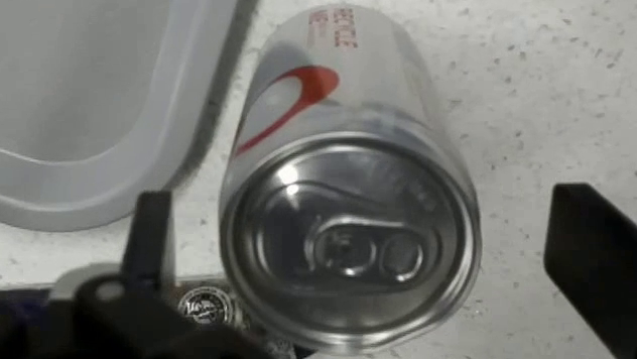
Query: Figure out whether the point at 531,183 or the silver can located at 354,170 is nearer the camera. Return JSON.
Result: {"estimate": "silver can located at 354,170"}
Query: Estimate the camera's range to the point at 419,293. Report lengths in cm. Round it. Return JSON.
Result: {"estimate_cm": 16}
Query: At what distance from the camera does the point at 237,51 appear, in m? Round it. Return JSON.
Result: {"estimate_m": 0.24}
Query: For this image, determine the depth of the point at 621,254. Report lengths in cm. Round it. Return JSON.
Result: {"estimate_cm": 14}
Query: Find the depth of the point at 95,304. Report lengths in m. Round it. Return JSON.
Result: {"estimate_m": 0.11}
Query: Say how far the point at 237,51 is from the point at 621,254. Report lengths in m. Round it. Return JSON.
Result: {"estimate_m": 0.14}
